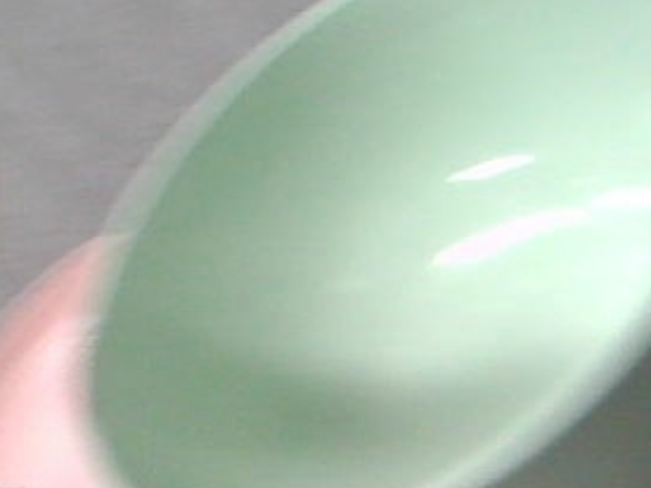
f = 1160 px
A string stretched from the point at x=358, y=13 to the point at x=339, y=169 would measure 5 centimetres.
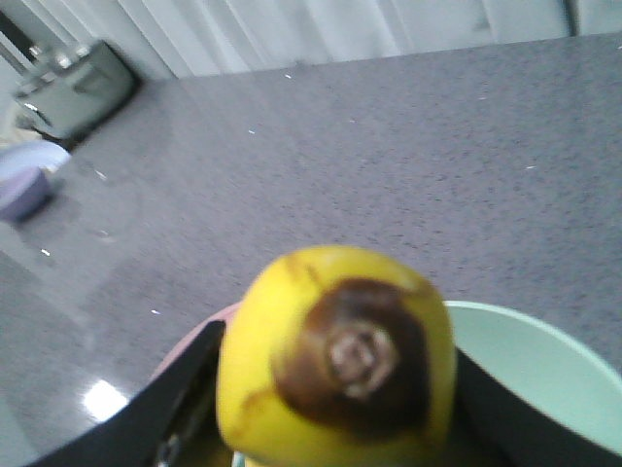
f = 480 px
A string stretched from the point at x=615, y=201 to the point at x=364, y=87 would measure 37 centimetres.
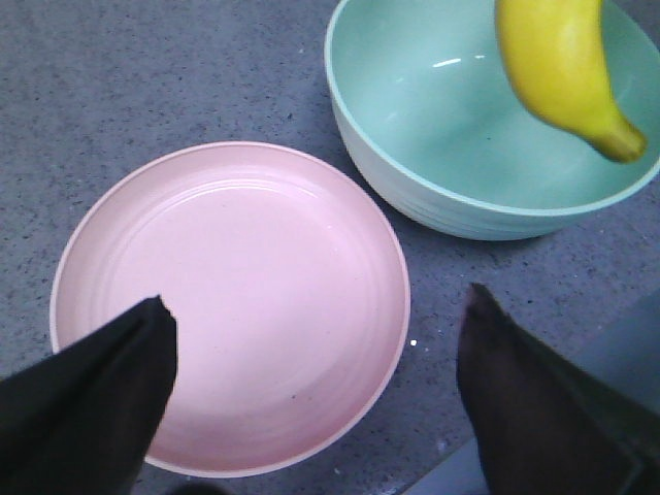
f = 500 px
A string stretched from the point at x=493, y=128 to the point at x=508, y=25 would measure 16 centimetres.
